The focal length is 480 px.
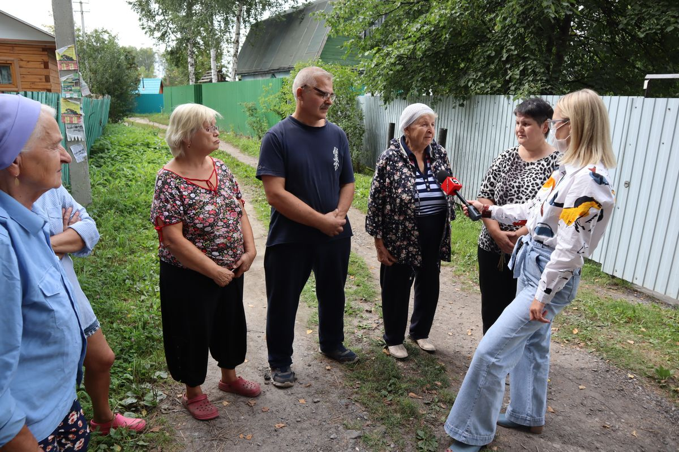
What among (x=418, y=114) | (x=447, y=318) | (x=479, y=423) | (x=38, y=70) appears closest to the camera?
(x=479, y=423)

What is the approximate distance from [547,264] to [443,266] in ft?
13.1

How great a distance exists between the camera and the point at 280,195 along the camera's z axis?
10.4ft

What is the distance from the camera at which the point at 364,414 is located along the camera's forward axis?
10.4ft

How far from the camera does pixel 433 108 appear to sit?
10.2m

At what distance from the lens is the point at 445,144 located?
988cm

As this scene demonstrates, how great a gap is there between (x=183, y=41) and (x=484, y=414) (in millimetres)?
29044

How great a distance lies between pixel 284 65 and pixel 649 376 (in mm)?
23821

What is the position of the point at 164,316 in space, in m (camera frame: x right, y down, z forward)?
(-1.06, 0.55, 2.88)

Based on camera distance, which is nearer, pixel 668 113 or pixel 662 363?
pixel 662 363

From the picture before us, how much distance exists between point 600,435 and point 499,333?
1232mm

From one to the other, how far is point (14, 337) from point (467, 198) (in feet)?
28.1

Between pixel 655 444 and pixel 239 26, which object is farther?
pixel 239 26

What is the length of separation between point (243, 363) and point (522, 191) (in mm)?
2346

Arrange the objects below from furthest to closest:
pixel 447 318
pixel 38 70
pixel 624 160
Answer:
1. pixel 38 70
2. pixel 624 160
3. pixel 447 318

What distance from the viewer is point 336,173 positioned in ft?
11.3

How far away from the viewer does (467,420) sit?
2.75m

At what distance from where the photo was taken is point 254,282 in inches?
218

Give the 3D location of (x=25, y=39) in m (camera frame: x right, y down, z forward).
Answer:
(-9.28, -5.50, 14.05)

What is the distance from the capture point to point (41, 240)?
60.1 inches

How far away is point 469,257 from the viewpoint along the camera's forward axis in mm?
6488

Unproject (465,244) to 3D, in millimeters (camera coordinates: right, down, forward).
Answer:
(1823, 265, 6863)

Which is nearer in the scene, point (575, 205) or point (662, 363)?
point (575, 205)
